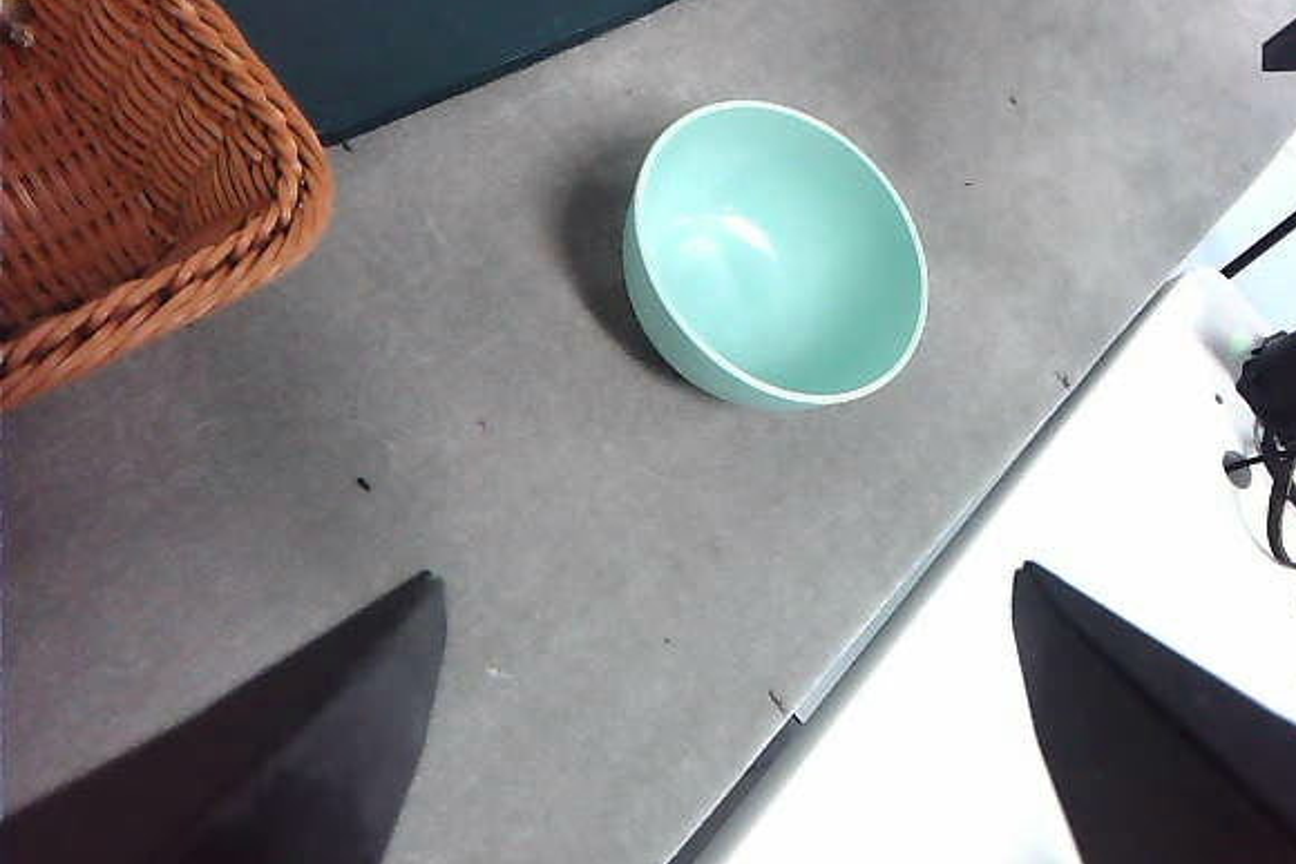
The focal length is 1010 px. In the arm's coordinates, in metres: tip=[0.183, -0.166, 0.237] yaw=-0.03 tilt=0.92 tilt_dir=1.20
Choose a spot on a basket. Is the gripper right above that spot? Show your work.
Basket: pixel (112, 130)
Going straight down, the gripper lands at: (442, 775)
Gap right in the picture ≈ -0.126 m
Gap up in the picture ≈ 0.173 m
Picture right, in the arm's axes = (cos(yaw), sin(yaw)) = (cos(-0.03), sin(-0.03)) = (1.000, -0.030)
Picture up, in the arm's axes = (-sin(yaw), cos(yaw)) = (0.030, 1.000)
Move = gap right × picture right + gap up × picture up = -0.126 × (1.000, -0.030) + 0.173 × (0.030, 1.000) = (-0.121, 0.177) m
New position = tip + move = (0.183, -0.166) + (-0.121, 0.177) = (0.062, 0.011) m
Distance to move = √((-0.121)² + 0.177²) = 0.214 m
Lined up (within 0.02 m)? 0.214 ≥ 0.02, so no
